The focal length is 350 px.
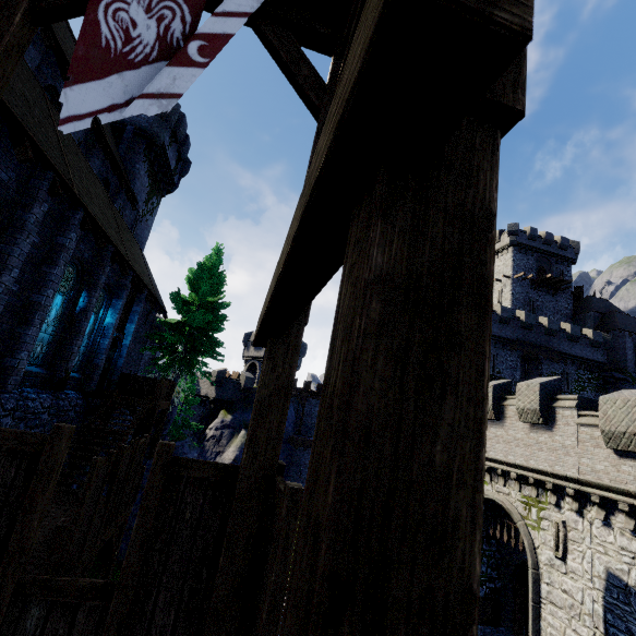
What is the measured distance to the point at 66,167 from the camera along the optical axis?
1033cm

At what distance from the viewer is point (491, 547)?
66.8 ft

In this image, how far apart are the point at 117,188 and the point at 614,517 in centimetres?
2831

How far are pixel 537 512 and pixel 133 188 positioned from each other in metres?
28.9

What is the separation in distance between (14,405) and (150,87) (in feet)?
34.9

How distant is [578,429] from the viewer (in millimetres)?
14514

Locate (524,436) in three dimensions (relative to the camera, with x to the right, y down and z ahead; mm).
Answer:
(9805, 5665, 16956)

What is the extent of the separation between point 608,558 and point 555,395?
609 cm

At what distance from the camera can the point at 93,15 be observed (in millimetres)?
3568

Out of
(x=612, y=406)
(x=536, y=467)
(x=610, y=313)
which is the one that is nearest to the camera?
(x=612, y=406)

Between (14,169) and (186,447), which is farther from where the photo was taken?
(186,447)

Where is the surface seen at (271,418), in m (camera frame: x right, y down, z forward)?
(-0.47, 0.99, 3.45)

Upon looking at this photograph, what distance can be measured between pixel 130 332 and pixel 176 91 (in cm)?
1812

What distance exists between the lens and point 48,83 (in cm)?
1290

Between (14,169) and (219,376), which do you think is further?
(219,376)

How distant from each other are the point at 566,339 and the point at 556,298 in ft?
36.6

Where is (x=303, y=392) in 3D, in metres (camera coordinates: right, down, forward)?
(-1.81, 9.20, 43.45)

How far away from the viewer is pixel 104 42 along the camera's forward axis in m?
3.61

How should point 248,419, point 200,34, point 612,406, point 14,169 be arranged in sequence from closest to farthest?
point 200,34 → point 14,169 → point 612,406 → point 248,419

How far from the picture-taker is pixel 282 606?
2.40m

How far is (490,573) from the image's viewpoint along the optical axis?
20.0 metres

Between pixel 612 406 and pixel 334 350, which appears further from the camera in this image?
pixel 612 406

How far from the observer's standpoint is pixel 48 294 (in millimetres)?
10394
